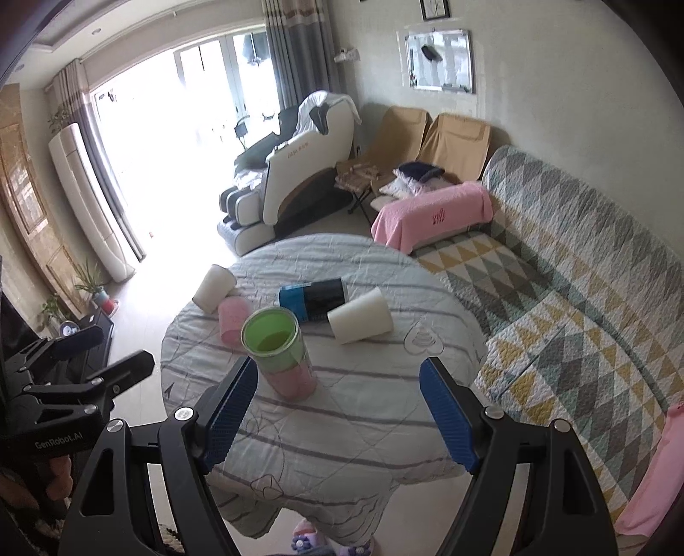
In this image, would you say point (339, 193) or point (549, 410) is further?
point (339, 193)

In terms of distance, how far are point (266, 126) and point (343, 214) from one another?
3.704 ft

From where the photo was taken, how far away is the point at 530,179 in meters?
0.878

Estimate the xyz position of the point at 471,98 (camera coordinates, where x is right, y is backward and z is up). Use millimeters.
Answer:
(788, -1078, 1145)

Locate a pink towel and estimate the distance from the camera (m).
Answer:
(431,214), 1.016 m

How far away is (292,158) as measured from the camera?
1645 millimetres

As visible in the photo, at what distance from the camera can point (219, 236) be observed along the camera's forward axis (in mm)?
2228

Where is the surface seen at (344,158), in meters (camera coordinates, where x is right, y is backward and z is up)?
(0.065, -2.020, 1.140)

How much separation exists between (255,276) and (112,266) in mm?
2440

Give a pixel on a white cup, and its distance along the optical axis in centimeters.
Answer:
[361,320], 37.9 centimeters

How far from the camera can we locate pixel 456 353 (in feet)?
1.212

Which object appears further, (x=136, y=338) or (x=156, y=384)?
(x=136, y=338)

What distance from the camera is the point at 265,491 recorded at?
259 mm

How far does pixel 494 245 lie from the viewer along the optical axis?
108.2cm

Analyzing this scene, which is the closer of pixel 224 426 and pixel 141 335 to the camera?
pixel 224 426

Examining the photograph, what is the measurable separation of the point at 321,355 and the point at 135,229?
2.889 m

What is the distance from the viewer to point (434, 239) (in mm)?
1110

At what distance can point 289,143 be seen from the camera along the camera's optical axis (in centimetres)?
162.9

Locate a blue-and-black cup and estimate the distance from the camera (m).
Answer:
(314, 298), 0.420 m

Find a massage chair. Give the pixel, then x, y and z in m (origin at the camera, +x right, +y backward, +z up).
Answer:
[294,171], at (-0.302, -1.730, 0.868)

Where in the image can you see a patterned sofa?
[577,308]

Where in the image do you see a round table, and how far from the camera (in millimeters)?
(342,428), 312 millimeters

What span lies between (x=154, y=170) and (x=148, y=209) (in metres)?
0.468
